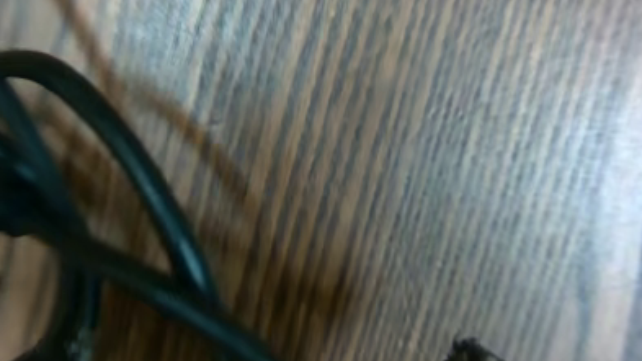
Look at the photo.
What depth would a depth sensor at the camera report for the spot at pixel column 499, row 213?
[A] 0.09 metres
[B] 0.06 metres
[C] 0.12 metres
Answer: C
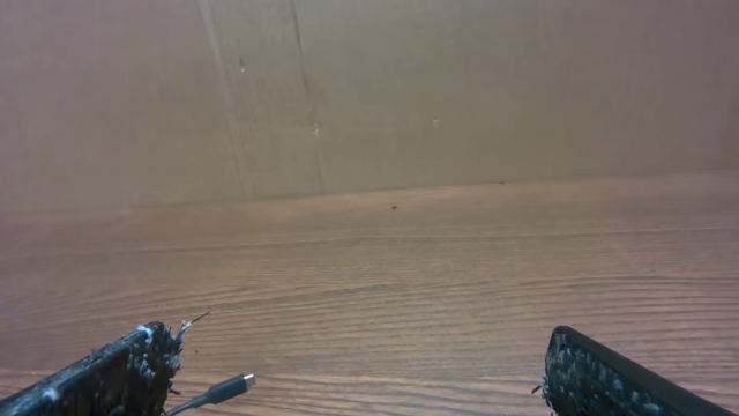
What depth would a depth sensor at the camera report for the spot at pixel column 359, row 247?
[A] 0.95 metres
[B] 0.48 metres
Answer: B
